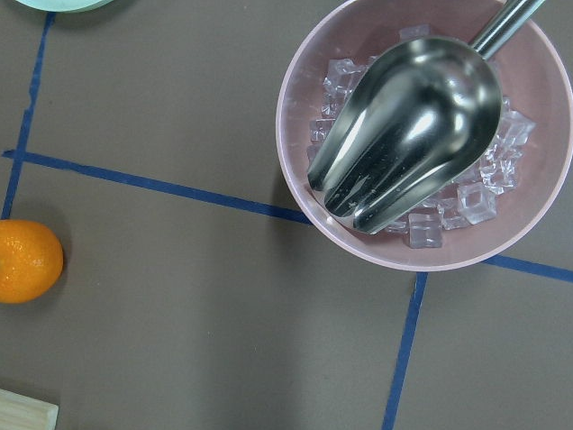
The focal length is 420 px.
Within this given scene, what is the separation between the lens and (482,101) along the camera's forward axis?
0.27 m

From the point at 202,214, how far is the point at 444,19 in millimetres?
263

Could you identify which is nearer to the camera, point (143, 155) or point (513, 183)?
point (513, 183)

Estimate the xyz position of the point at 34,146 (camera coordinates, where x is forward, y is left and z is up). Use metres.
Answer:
(0.411, 0.250, 0.068)

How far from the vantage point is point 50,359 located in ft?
1.34

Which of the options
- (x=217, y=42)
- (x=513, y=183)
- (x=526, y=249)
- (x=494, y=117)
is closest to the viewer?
(x=494, y=117)

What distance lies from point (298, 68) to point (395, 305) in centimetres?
22.4

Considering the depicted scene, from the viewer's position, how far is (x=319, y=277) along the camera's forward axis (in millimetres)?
385

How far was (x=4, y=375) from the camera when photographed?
0.41m

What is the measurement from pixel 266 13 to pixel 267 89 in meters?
0.07

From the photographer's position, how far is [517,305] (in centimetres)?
37.0

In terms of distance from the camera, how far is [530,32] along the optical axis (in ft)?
0.93

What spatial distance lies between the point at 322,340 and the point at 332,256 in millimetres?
78

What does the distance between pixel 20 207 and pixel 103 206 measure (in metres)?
0.09

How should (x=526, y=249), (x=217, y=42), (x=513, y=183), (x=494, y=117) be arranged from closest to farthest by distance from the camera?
(x=494, y=117)
(x=513, y=183)
(x=526, y=249)
(x=217, y=42)

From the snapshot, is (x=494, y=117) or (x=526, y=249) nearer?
(x=494, y=117)

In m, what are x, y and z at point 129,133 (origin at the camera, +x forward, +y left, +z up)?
(0.403, 0.152, 0.079)

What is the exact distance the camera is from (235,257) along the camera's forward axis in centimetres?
39.3

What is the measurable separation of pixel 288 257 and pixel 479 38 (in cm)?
23.1

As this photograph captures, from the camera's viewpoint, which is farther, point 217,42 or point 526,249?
point 217,42

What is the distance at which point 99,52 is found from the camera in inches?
15.98

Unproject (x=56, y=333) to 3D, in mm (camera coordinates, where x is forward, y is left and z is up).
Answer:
(408, 226, -117)

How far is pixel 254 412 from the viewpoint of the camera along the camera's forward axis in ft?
1.28
